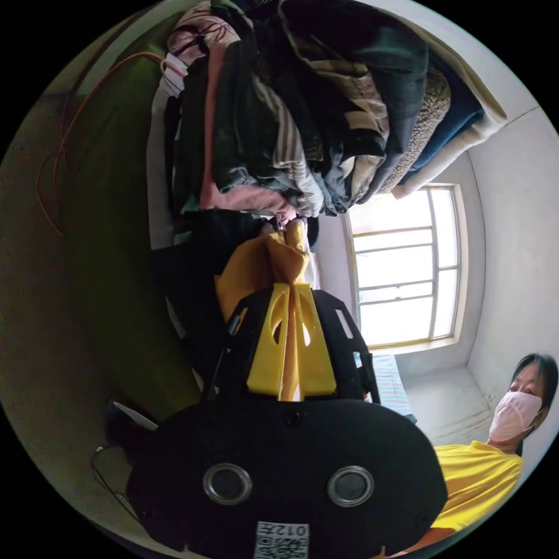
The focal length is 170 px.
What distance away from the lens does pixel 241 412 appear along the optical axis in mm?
47

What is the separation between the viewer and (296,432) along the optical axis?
41 mm

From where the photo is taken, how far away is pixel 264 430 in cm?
4.1

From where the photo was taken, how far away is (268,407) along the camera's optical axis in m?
0.049

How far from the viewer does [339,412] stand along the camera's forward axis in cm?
4.5

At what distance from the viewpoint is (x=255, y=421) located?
1.74 inches

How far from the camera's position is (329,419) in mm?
44

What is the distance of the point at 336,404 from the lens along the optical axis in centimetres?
4.8

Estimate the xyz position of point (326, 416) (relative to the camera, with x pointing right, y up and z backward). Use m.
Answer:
(0.015, -0.044, -0.044)

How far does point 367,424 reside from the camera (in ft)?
0.131
